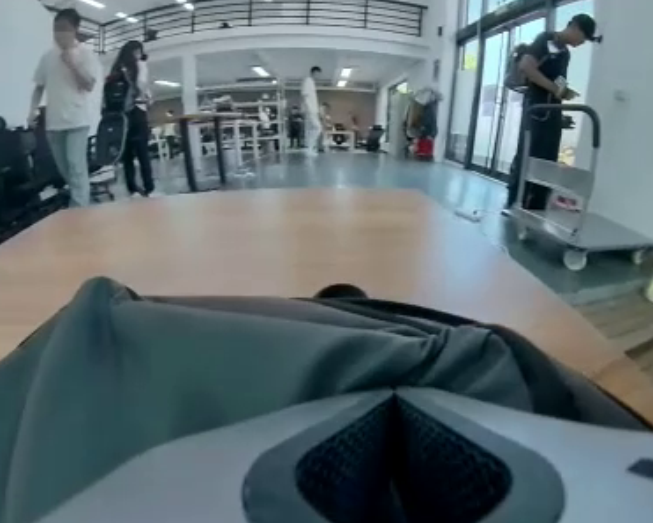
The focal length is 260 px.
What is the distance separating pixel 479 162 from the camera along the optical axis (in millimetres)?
3788

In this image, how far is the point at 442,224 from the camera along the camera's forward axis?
1.374ft

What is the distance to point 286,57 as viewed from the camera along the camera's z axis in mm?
5022

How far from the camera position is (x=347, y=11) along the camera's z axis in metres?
4.34

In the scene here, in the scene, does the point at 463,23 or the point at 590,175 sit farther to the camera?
the point at 463,23

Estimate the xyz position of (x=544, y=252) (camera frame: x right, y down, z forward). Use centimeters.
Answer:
(137.2, -5.0, 132.2)

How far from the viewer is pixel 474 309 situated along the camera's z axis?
22.1 centimetres

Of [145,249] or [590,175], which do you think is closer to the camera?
[145,249]

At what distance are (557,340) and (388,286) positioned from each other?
6.68 inches

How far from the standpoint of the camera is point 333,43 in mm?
4585

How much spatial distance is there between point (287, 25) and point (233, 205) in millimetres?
5987

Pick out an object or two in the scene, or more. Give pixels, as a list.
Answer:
- cart (569, 217)

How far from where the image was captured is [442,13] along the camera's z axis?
3513mm

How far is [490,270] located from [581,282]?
1.36 meters

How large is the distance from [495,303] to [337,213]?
319 mm

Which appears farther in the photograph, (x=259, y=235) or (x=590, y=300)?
(x=590, y=300)

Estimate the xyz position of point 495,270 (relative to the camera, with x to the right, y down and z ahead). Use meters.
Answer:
(0.205, 0.012, 0.281)

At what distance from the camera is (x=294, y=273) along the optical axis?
11.78 inches
